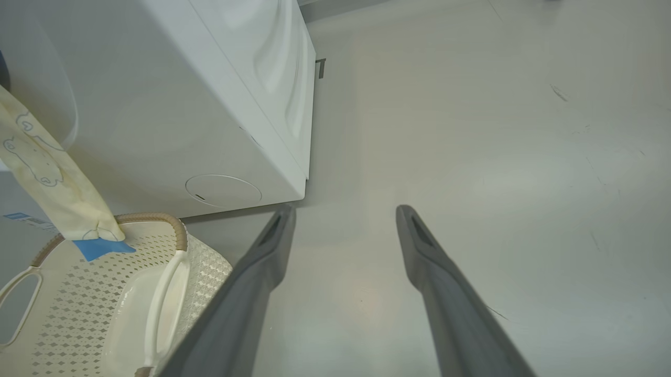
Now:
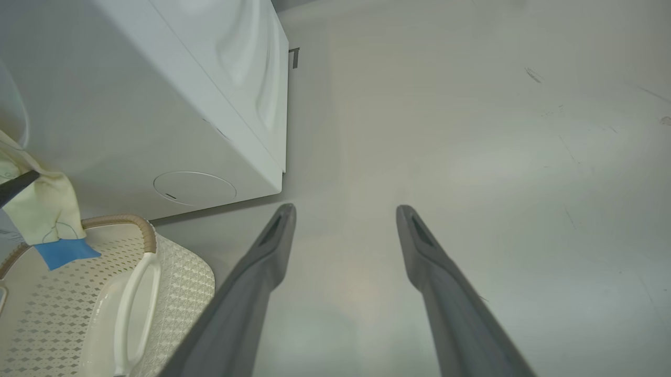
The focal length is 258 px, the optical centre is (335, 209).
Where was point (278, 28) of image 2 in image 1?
[307, 39]
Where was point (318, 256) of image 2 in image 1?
[338, 263]
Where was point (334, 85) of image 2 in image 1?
[358, 96]
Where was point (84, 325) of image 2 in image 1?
[108, 316]
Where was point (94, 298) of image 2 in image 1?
[120, 290]
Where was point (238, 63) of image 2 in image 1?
[271, 74]
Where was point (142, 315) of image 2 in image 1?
[171, 310]
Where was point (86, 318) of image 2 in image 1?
[111, 309]
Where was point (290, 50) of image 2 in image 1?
[317, 61]
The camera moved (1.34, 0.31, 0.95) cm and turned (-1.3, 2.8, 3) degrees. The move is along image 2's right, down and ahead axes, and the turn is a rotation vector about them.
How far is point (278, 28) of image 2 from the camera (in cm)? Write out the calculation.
Match in image 1: (307, 39)
Lens distortion: small
Without the rotation = (307, 39) rotated by (1.3, -2.8, -3) degrees = (284, 31)
Parallax in x = 284 - 278 = 6 px, too small to triangulate
Estimated depth ≈ 60.7 cm
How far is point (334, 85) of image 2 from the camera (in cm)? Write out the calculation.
Match in image 1: (358, 96)
Lens distortion: small
Without the rotation = (358, 96) rotated by (1.3, -2.8, -3) degrees = (339, 89)
Parallax in x = 339 - 334 = 5 px, too small to triangulate
Estimated depth ≈ 57.6 cm
